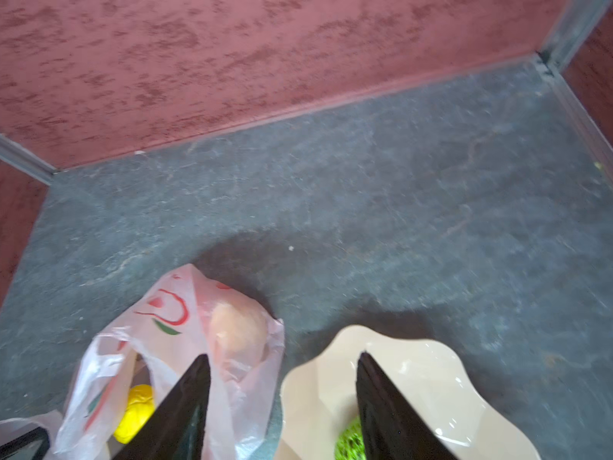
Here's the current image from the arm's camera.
Prompt: Estimate how far from the lens point 558,63 is. Tell me briefly.
Response: About 51.7 centimeters.

Prompt: i need the depth for point 548,310
Tell me briefly.
Response: Around 35.4 centimeters.

Prompt: Camera-wise, point 426,51 or point 404,308, which is closer? Tell me briefly.
Response: Point 404,308 is the nearer one.

Prompt: Ranking point 340,318 and point 184,351 by distance from the camera, which comes out farther? Tell me briefly.
Response: Point 340,318, by depth.

Prompt: Point 277,288 from point 340,318, distance? Tell me briefly.
Response: 10.7 centimeters or so.

Prompt: Not the pixel distance, the real one: how far is point 558,63 from point 426,51? Tell me briefly.
Response: Approximately 23.8 centimeters.

